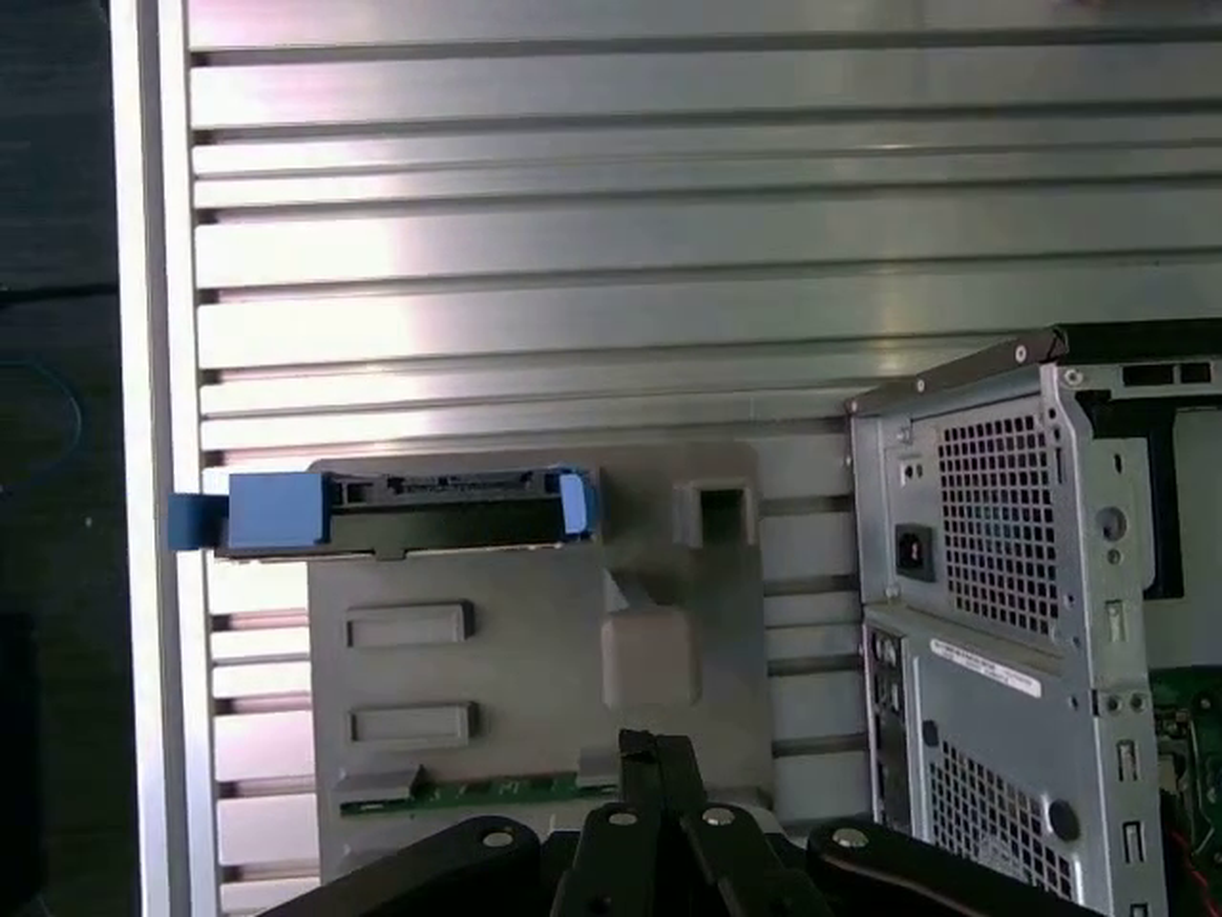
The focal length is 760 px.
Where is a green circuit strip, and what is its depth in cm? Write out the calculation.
Pixel: (541, 788)
Endpoints: (343, 803), (578, 786)
Size in pixels = √((578 − 343)² + (803 − 786)²) = 236 px
Physical size ≈ 10.4 cm
Depth = focal length × physical size / size in pixels = 760 × 10.4 / 236 = 33.5 cm
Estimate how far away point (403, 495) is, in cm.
21.5
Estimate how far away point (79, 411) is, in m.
1.148
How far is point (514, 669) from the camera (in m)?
0.358
